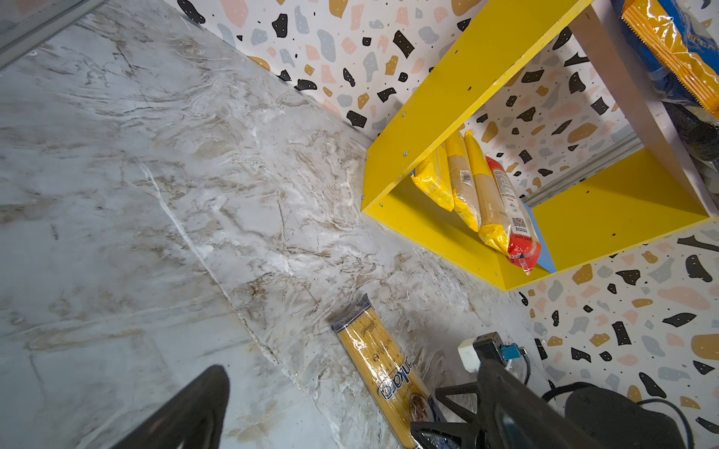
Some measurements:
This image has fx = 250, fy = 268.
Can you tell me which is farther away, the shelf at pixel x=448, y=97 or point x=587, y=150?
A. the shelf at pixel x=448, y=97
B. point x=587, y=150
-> B
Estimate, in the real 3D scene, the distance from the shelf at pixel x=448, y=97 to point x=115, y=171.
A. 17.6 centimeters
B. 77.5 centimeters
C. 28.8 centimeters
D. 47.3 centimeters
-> D
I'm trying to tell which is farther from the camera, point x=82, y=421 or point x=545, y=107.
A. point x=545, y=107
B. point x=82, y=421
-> A
